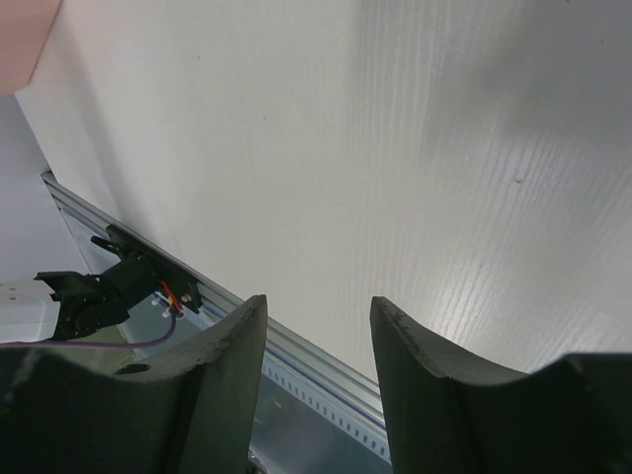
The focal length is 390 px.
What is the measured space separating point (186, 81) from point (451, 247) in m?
0.258

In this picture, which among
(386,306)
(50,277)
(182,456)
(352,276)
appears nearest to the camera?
(182,456)

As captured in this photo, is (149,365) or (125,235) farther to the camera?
(125,235)

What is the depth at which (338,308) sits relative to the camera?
14.56 inches

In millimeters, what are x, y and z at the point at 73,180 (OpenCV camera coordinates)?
(-392, -103, 602)

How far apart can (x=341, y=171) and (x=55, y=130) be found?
0.490 m

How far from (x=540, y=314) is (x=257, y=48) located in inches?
10.28

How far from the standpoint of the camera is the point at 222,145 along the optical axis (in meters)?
0.340

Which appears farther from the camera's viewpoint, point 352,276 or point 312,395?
point 312,395

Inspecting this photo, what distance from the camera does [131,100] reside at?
0.385m

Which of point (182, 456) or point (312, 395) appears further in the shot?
point (312, 395)

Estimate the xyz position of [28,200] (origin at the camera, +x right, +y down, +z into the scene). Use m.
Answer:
(-0.512, -0.077, 0.661)

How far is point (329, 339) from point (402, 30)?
0.309 meters

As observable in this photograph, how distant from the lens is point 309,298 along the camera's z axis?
39.1 cm

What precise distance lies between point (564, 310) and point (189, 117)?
33.6 centimetres

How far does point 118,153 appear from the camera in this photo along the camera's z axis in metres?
0.462

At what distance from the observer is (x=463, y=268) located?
25.5cm

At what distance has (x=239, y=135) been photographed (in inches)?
12.57

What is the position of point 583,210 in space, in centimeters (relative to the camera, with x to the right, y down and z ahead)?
(14.0, -1.7, 19.0)

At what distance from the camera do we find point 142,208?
0.508m

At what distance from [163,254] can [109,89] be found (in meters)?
0.230

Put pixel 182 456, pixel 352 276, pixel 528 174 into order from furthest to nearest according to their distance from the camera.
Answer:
pixel 352 276 → pixel 528 174 → pixel 182 456

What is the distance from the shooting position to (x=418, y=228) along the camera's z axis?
26.0 centimetres
